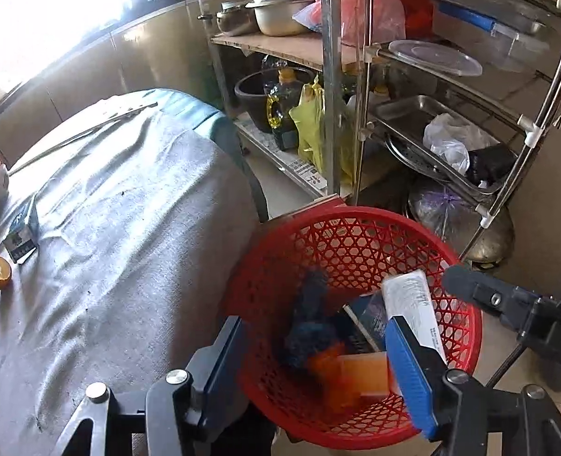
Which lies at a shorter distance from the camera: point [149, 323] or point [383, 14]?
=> Point [149, 323].
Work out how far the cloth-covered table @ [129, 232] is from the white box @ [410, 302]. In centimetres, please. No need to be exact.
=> 29 cm.
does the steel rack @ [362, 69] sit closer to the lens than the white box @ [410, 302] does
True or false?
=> False.
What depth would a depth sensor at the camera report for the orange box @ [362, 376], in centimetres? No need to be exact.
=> 25 cm.
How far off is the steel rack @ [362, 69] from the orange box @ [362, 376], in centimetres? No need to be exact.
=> 50 cm.
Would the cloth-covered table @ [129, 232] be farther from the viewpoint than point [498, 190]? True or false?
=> False.
